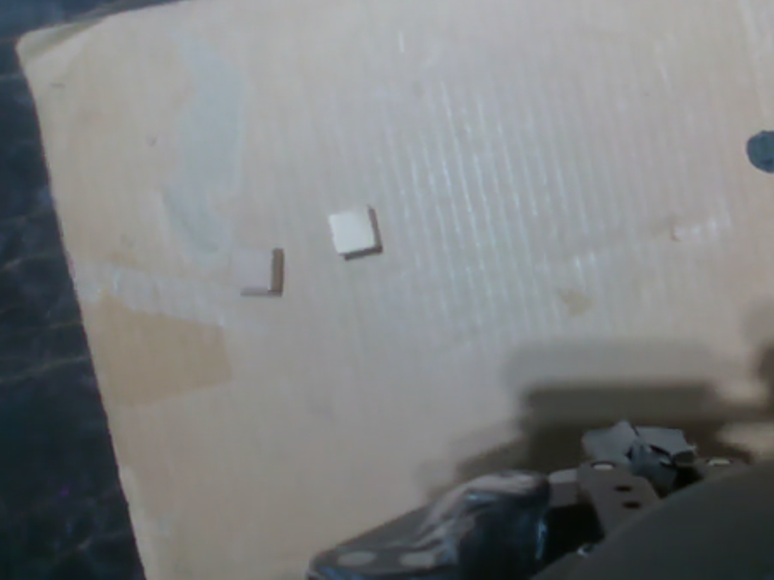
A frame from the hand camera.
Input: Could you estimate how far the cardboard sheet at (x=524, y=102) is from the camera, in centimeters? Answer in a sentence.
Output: The distance from the camera to the cardboard sheet at (x=524, y=102) is 36.4 cm.
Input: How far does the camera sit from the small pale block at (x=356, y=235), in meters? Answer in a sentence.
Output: The camera sees the small pale block at (x=356, y=235) at a depth of 0.353 m.
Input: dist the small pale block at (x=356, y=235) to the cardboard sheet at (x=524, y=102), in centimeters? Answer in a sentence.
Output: The estimated distance from the cardboard sheet at (x=524, y=102) to the small pale block at (x=356, y=235) is 10.0 cm.
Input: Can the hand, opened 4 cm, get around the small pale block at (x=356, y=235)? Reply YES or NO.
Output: YES.
